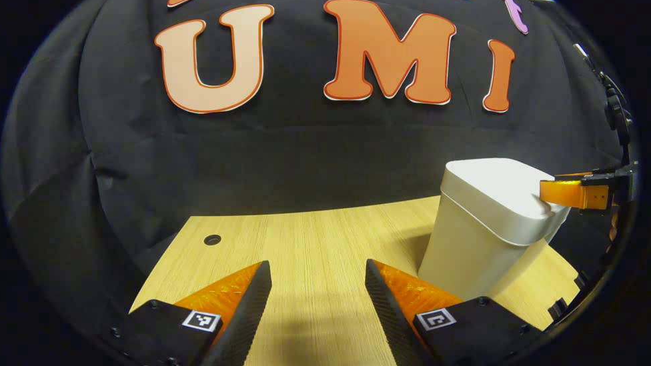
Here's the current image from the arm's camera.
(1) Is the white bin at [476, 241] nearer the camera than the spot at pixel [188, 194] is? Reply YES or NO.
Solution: YES.
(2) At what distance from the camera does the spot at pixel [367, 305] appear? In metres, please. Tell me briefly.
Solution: 0.364 meters or so.
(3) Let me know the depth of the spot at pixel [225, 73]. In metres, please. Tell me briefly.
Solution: Close to 0.417 meters.
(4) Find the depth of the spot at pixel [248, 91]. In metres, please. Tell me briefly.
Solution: The spot at pixel [248, 91] sits about 0.451 meters away.
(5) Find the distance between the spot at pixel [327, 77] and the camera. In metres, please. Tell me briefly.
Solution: That's 0.469 meters.
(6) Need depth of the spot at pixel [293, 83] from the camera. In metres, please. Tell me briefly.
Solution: Looks like 0.463 meters.
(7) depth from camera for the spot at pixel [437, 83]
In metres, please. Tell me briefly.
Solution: Its depth is about 0.510 meters.
